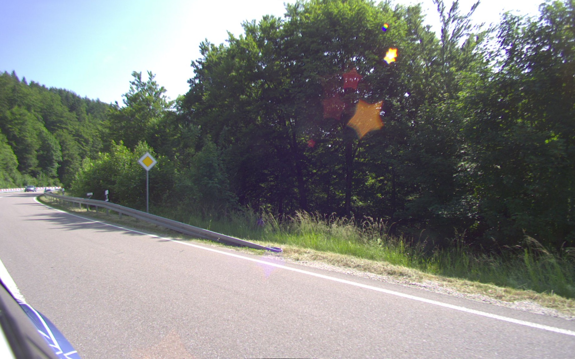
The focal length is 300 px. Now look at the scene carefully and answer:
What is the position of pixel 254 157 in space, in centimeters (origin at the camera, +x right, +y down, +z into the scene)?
(-183, -133, 1904)

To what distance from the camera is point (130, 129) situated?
2037 inches

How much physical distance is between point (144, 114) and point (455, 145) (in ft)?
179

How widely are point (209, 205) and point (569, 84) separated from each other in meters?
14.0

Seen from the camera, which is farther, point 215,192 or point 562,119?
point 215,192

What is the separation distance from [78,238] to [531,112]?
14.8 metres

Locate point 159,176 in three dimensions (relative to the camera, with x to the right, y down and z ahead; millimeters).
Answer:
(-7685, -114, 18578)

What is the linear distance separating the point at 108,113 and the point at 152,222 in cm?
6139

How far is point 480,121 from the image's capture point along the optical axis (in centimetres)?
1224

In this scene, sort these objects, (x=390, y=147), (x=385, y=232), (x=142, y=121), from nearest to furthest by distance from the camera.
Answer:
(x=390, y=147), (x=385, y=232), (x=142, y=121)

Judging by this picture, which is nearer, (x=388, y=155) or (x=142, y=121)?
(x=388, y=155)

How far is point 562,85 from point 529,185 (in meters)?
3.03

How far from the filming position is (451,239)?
1312 centimetres

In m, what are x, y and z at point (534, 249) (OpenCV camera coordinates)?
(8.10, 2.22, 9.62)

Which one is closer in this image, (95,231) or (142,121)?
(95,231)

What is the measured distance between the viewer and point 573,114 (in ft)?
27.2

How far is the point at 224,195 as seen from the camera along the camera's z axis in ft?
47.9

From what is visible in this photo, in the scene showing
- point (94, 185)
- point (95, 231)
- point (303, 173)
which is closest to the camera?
point (95, 231)

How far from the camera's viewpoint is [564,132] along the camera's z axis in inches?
344

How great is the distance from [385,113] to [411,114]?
1.68 metres

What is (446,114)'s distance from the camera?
1276cm

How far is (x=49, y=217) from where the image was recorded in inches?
602

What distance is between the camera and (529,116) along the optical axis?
9.74 metres
